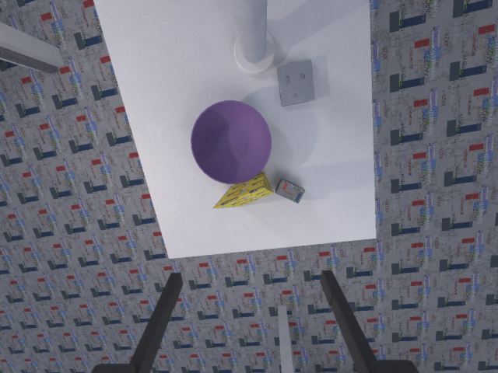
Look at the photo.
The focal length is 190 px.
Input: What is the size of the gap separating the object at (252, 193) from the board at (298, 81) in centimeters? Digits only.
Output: 16
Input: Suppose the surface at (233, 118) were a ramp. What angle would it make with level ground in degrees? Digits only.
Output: 36
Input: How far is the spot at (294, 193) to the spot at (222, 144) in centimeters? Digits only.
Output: 22
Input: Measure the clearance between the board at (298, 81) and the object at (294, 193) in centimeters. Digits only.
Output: 17
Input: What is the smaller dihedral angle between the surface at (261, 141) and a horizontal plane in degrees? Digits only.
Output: 43
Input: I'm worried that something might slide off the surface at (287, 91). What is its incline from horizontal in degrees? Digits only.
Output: 0
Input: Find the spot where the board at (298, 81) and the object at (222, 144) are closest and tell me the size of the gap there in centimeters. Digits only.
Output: 6
